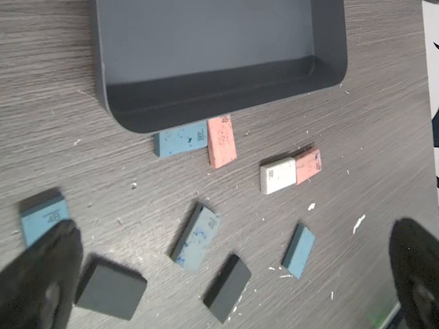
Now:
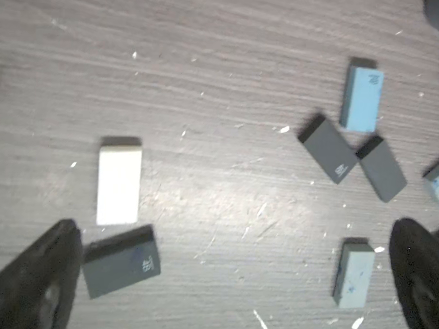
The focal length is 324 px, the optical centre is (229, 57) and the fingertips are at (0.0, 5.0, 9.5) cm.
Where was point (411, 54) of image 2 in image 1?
[104, 153]
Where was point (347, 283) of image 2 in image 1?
out of view
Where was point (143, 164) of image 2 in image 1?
out of view
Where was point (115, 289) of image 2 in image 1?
out of view
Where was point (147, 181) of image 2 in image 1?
out of view
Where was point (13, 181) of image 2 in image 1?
out of view
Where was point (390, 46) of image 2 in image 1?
[71, 161]
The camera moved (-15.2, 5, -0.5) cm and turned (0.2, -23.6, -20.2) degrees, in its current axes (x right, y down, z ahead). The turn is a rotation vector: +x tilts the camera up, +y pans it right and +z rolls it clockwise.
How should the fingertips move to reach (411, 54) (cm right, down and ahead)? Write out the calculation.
In image 1: (104, 153)
Lens distortion: small
With the camera's turn undone = (104, 153) rotated by (-0.2, 23.6, 20.2) degrees = (217, 123)
Shift in x = 217 - 411 = -194 px
Pixels from centre = 217 - 229 = -12 px
Depth = (focal length * move right - pixels from centre * move ahead) / shift = (324 * (-15.2) - (-12) * (-0.5)) / (-194) = (-4924.8 - 6) / (-194) = -4930.8 / (-194) = 25.4 cm
Right of the camera = (x - centre x) * depth / focal length = (411 - 229) * 25.4 / 324 = 14.3 cm
Down from the camera = (y - centre y) * depth / focal length = (54 - 57) * 25.4 / 324 = -0.2 cm
Offset = (right, down, depth) - fingertips = (14.3, -0.2, 25.4) - (0.0, 5.0, 9.5) = (14.3, -5.2, 15.9) cm
Between the fingers? no
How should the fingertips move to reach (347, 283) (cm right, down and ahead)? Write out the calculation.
In image 1: out of view, so can't triangulate
Depth by eye ≈ 25.1 cm
Right of the camera ≈ 9.2 cm
Down from the camera ≈ 16.5 cm
Offset = (right, down, depth) - fingertips = (9.2, 16.5, 25.1) - (0.0, 5.0, 9.5) = (9.2, 11.5, 15.6) cm
Between the fingers? no
